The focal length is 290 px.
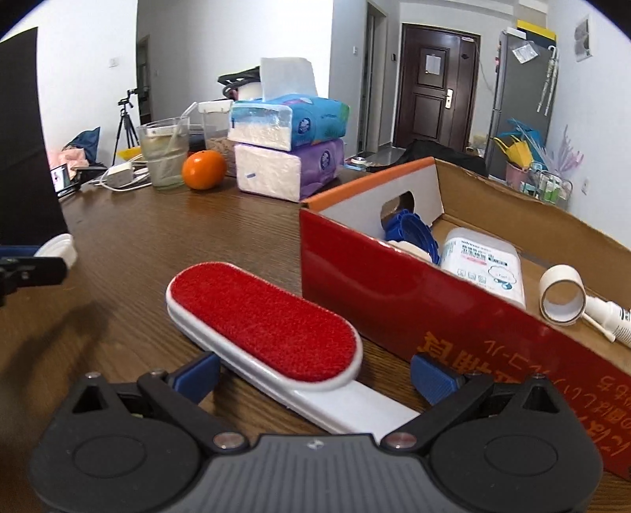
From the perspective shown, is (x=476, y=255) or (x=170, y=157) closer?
(x=476, y=255)

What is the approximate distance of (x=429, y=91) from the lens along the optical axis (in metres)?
3.411

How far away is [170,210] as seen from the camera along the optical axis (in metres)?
0.331

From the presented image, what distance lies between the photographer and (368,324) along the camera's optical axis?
0.169 meters

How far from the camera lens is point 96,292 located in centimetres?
20.5

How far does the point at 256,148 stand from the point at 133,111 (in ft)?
8.291

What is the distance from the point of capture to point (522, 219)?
10.22 inches

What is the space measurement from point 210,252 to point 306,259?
121 mm

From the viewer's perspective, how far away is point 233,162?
0.406m

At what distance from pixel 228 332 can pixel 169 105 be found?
4231 millimetres

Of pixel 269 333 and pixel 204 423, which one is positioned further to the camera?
pixel 269 333

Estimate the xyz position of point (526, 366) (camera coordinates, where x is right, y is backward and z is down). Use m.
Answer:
(0.098, -0.108, 0.038)

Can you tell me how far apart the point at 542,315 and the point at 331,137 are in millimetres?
326

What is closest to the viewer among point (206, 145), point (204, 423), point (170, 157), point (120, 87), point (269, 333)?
point (204, 423)

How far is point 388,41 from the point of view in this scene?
2.871 metres

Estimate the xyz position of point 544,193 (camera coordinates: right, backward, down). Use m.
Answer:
(1.340, -1.280, -0.541)

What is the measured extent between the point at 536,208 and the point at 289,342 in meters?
0.291

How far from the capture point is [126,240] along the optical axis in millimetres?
273

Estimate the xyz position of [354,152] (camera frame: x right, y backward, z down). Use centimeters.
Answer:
(44.2, -317.1, -154.2)

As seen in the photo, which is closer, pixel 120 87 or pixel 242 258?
pixel 242 258

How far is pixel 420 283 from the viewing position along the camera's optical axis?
0.425 ft

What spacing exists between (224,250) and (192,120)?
295 mm

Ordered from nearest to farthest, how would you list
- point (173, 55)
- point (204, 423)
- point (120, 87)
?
point (204, 423) < point (120, 87) < point (173, 55)
